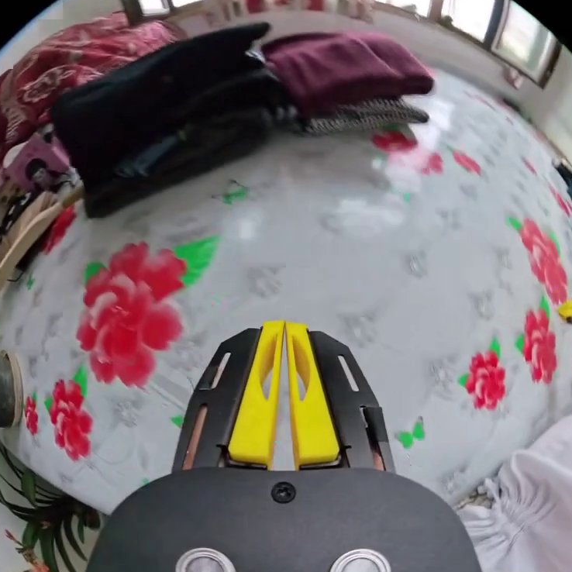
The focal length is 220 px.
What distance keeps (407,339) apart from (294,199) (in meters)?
0.254

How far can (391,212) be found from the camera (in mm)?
312

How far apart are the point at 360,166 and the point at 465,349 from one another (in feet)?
1.129

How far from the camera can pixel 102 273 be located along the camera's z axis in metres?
0.299

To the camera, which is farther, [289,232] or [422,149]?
[422,149]

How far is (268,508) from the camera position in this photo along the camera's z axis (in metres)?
0.034

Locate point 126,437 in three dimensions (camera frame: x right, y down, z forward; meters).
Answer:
(-0.223, 0.195, 0.201)

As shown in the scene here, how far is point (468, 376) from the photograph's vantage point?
213 mm

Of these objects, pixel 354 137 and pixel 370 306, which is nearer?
pixel 370 306

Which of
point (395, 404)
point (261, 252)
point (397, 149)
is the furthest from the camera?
point (397, 149)

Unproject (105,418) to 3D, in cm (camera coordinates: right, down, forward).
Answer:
(-26.9, 17.9, 21.1)

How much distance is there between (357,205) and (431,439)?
0.343m

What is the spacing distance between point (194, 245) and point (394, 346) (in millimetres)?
301

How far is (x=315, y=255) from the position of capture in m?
0.285

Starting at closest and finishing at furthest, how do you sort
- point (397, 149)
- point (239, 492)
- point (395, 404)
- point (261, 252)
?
point (239, 492) → point (395, 404) → point (261, 252) → point (397, 149)

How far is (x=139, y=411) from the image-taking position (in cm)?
21.6

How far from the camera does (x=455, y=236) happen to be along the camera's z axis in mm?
294

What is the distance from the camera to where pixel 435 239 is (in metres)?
0.293

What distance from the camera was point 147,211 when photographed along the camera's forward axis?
0.339 meters

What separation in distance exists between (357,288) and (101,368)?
384 millimetres

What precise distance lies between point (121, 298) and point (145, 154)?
0.781 feet

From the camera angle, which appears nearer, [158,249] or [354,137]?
[158,249]

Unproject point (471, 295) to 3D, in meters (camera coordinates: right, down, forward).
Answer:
(0.277, 0.003, 0.256)
